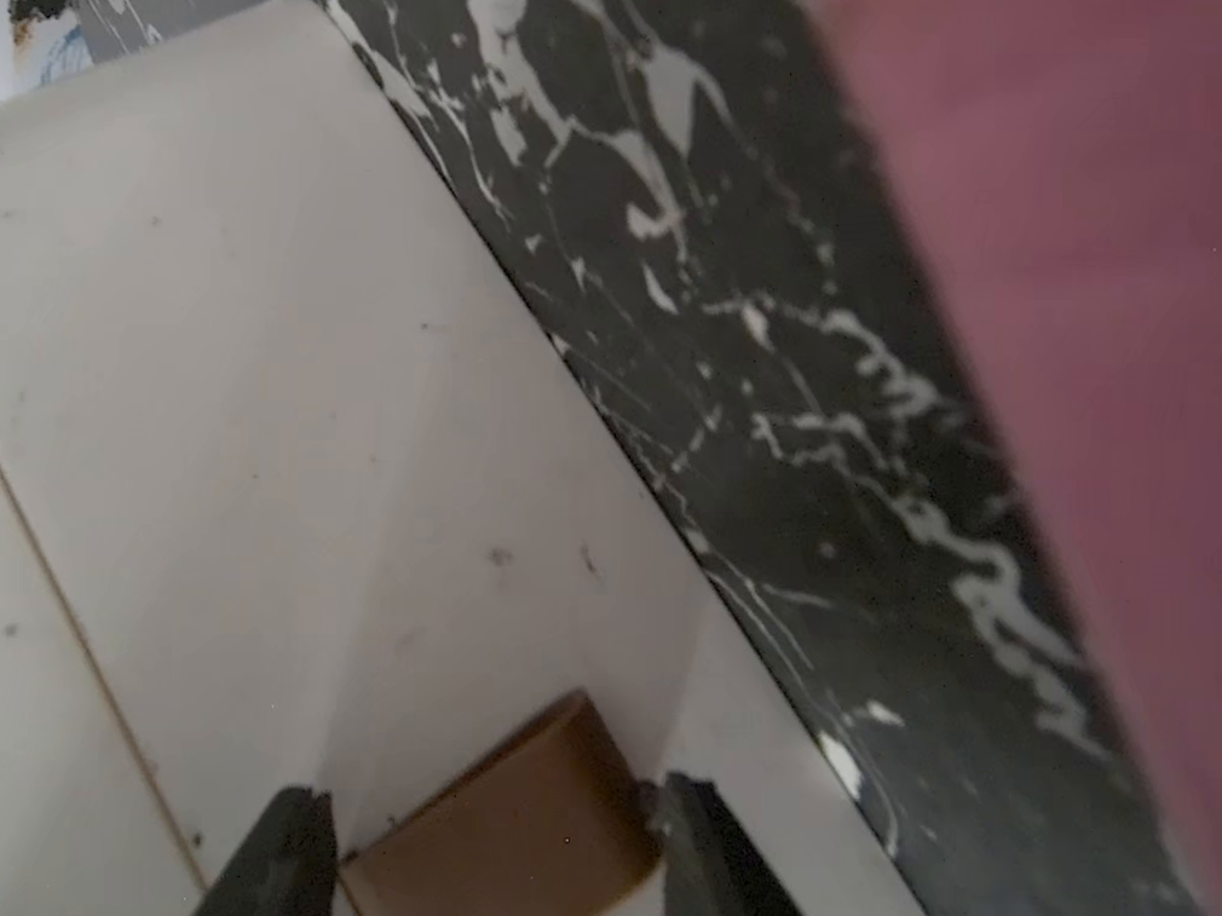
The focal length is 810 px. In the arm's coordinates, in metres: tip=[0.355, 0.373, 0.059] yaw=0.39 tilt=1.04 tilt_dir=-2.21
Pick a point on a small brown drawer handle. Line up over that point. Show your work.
Small brown drawer handle: pixel (500, 865)
Going straight down, the gripper lands at: (776, 606)
Offset right in the picture ≈ 0.002 m
Offset up in the picture ≈ -0.008 m
Picture right, in the arm's axes = (cos(yaw), sin(yaw)) = (cos(0.39), sin(0.39)) = (0.925, 0.380)
Picture up, in the arm's axes = (-sin(yaw), cos(yaw)) = (-0.380, 0.925)
Move = offset right × picture right + offset up × picture up = 0.002 × (0.925, 0.380) + (-0.008) × (-0.380, 0.925) = (0.005, -0.007) m
Goal = tip + move = (0.355, 0.373) + (0.005, -0.007) = (0.360, 0.366) m
Distance to move = √(0.005² + (-0.007)²) = 0.009 m
Already lined up (within 0.02 m)? 0.009 < 0.02, so yes
